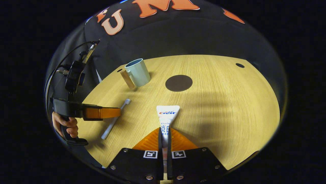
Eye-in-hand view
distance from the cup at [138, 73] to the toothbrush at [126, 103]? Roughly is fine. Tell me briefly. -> roughly 12 centimeters
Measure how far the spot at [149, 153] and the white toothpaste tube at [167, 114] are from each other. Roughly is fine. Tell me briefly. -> The distance is about 11 centimeters.
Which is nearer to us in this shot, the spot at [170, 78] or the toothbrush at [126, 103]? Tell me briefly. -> The toothbrush at [126, 103] sits closer.
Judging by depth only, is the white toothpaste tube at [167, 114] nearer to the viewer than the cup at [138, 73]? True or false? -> true
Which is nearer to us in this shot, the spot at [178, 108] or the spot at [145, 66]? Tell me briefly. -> The spot at [178, 108] is in front.
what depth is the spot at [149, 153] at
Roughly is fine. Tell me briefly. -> Looks like 6 centimeters.
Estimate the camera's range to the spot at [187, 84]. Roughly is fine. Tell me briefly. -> That's 24 centimeters.
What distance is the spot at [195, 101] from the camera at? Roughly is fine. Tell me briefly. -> Roughly 19 centimeters.
